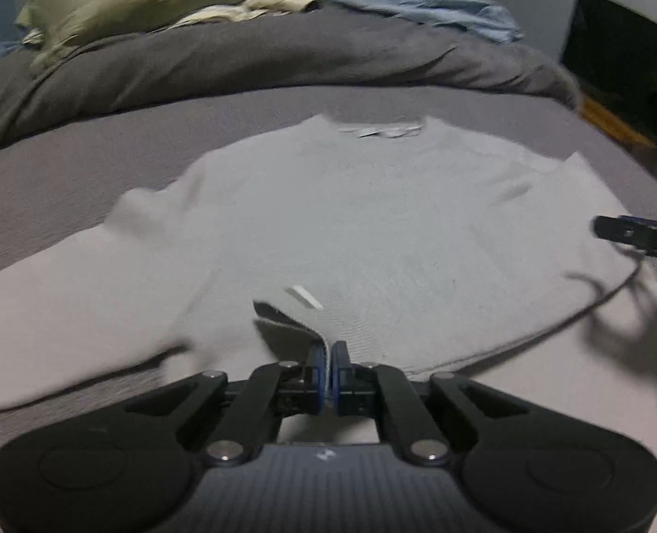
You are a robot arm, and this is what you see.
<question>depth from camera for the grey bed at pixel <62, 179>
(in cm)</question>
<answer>35.9 centimetres</answer>
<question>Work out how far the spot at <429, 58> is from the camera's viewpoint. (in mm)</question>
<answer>597 millimetres</answer>
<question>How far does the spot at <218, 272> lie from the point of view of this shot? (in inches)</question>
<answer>10.7 inches</answer>
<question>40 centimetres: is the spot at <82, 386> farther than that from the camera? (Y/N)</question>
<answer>N</answer>
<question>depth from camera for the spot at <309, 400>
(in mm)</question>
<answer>106 millimetres</answer>
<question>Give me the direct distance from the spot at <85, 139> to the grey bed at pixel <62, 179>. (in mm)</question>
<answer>111 millimetres</answer>
